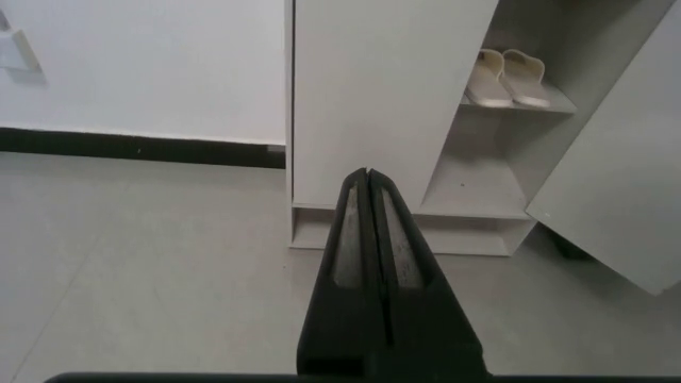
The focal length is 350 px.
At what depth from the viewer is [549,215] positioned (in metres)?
0.63

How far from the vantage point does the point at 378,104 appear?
0.47m

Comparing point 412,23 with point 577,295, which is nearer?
point 412,23

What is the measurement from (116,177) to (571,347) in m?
1.00

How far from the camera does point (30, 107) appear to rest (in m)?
0.76

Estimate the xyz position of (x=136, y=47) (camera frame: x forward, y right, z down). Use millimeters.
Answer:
(672, -391, -286)

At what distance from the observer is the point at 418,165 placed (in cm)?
55.1

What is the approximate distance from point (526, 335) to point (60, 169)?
104.6 cm

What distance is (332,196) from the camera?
58.1 cm

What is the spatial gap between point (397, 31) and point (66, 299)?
683mm

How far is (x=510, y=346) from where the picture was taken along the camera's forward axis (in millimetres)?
616

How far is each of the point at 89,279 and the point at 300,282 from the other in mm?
379

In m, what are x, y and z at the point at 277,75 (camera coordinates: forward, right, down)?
(0.709, -0.125, -0.244)

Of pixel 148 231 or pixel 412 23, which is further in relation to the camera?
pixel 148 231

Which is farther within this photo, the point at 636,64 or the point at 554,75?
the point at 554,75

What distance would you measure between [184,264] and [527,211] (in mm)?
657

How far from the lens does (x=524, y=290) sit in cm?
70.2

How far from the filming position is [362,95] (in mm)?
458

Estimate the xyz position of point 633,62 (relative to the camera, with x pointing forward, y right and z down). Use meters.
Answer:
(0.452, 0.387, -0.174)

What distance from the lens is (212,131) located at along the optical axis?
2.626 ft

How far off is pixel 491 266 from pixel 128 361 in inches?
27.18
